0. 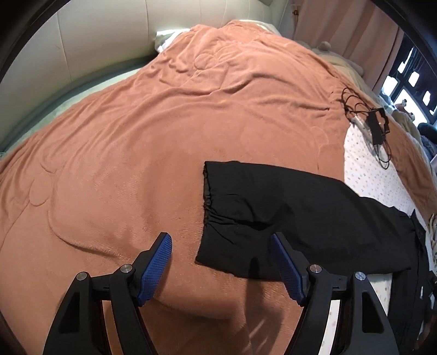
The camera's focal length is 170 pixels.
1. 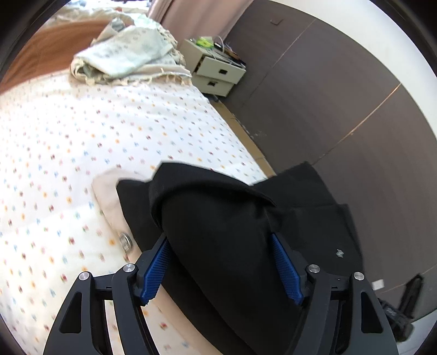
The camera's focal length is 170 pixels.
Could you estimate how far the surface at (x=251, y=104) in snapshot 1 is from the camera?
approximately 1203 millimeters
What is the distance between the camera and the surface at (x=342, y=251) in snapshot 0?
approximately 137 millimeters
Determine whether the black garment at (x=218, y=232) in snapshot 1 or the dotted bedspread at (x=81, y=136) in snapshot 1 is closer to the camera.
the black garment
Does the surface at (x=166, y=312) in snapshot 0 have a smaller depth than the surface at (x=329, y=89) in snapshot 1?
yep
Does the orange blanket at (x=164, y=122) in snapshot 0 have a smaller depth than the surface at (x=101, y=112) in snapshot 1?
yep
